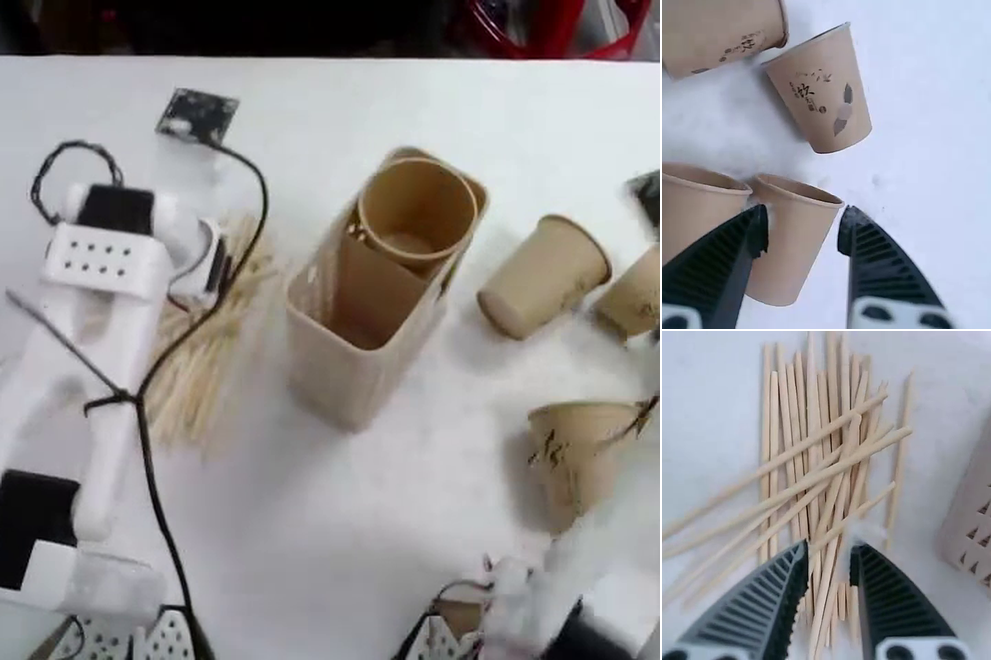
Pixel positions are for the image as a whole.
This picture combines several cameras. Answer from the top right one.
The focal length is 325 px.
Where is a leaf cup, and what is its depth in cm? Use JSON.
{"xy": [822, 88], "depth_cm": 22.4}
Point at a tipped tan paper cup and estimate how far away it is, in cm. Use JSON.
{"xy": [793, 264], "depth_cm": 23.0}
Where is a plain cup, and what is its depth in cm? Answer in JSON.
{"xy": [714, 27], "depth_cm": 20.4}
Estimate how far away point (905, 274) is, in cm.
9.0
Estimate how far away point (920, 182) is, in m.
0.34
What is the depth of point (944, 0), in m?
0.33
